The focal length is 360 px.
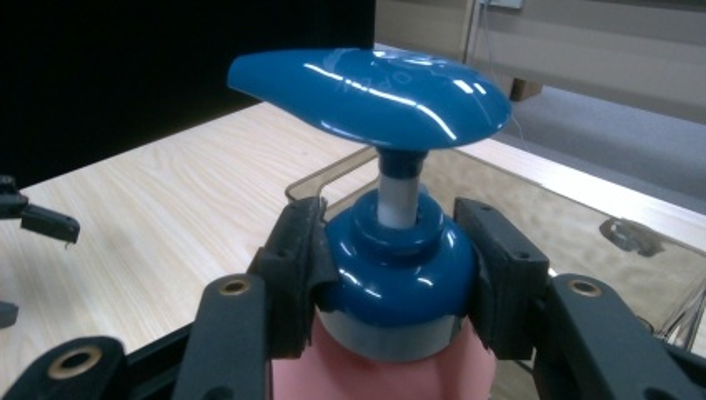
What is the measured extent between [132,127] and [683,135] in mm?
2338

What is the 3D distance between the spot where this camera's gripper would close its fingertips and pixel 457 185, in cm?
26.5

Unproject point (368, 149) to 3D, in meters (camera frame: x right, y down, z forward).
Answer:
(0.016, -0.048, 0.346)

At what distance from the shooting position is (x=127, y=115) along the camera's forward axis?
94.9cm

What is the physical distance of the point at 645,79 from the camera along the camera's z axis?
1251 mm

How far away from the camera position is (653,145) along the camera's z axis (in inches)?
66.22

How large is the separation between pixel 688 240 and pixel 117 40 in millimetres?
1116

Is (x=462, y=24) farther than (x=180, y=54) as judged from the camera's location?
Yes

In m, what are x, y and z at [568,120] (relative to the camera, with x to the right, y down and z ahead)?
(1.141, -0.416, 1.899)

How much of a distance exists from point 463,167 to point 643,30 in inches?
51.93

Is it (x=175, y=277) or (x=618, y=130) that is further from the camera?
(x=618, y=130)

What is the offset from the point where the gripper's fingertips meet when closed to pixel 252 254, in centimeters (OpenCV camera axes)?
(-10.5, 4.5, 23.3)

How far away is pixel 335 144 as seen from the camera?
19.94 inches

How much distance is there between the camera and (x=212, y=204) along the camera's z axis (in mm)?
408

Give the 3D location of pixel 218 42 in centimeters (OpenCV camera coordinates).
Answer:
(-40.5, -47.6, 109.2)

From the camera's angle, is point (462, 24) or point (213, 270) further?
point (462, 24)

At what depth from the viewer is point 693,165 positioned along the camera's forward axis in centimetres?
154.5

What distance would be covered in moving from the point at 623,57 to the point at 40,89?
5.649ft

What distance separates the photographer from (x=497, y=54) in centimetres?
156.1

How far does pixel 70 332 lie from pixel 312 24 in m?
1.317

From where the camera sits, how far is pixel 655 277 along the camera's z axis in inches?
10.27

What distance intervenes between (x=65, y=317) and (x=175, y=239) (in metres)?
0.106

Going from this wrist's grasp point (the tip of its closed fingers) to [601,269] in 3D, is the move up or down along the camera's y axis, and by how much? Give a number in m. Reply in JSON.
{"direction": "down", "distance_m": 0.049}

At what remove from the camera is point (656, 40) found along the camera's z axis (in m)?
1.183

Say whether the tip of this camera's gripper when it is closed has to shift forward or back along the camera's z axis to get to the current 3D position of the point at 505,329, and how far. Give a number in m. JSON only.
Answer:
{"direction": "back", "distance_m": 0.044}

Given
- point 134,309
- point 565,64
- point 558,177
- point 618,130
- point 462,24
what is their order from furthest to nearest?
point 618,130 > point 462,24 > point 565,64 > point 558,177 > point 134,309

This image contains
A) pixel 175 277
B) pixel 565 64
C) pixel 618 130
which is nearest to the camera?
pixel 175 277
